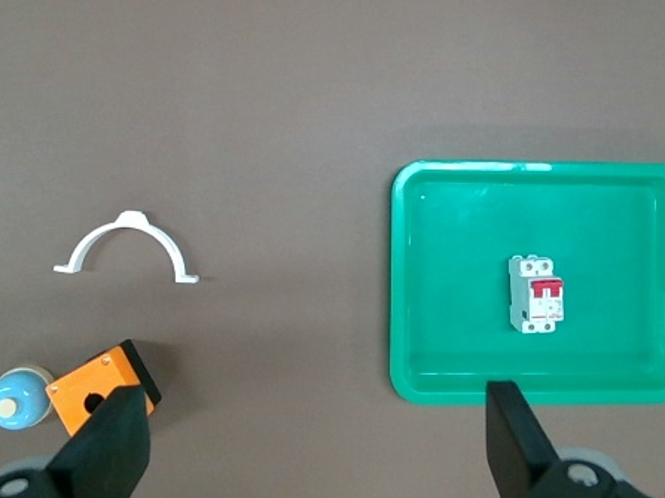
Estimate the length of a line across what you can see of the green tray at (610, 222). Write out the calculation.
Physical size: about 26.0 cm
Opposite edges: (540, 162), (540, 402)
Size in pixels = 402 - 162 = 240 px
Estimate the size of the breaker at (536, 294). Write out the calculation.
Physical size: about 7.9 cm
Opposite edges: (536, 256), (536, 332)
Size in pixels = 332 - 256 = 76 px
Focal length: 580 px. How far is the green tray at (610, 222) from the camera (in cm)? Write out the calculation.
Distance from the camera = focal length * physical size / size in pixels = 580 * 26.0 / 240 = 62.8 cm
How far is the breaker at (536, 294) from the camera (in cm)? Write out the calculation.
Distance from the camera = focal length * physical size / size in pixels = 580 * 7.9 / 76 = 60.3 cm
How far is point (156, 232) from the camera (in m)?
0.623
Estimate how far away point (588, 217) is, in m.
0.654
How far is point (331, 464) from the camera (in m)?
0.636
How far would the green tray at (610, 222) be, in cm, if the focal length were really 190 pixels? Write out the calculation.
Distance from the camera = focal length * physical size / size in pixels = 190 * 26.0 / 240 = 20.6 cm
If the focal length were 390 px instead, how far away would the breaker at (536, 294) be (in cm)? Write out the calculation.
Distance from the camera = focal length * physical size / size in pixels = 390 * 7.9 / 76 = 40.5 cm
